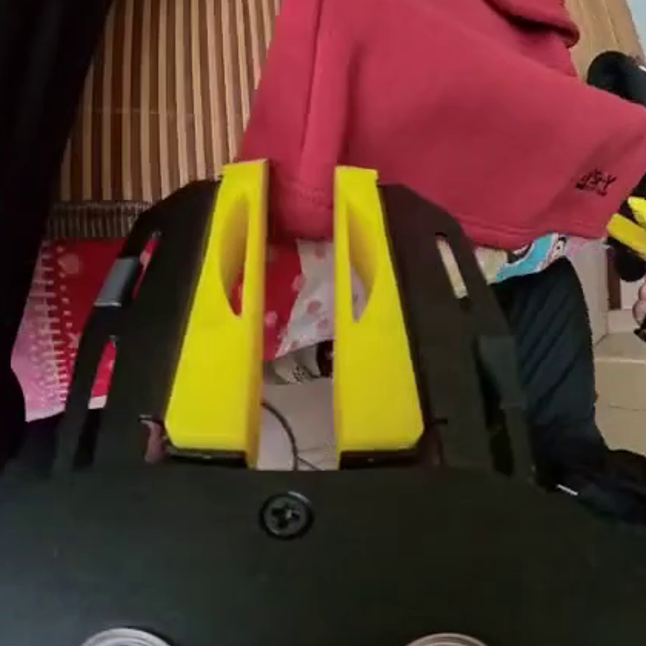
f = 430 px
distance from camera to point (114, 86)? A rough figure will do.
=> roughly 0.14 meters
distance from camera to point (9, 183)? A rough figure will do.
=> roughly 0.08 meters
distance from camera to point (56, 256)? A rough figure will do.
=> roughly 0.14 meters
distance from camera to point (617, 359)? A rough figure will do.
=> roughly 1.69 meters
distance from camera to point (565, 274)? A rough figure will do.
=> roughly 0.60 meters
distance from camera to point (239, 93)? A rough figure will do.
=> roughly 0.17 meters
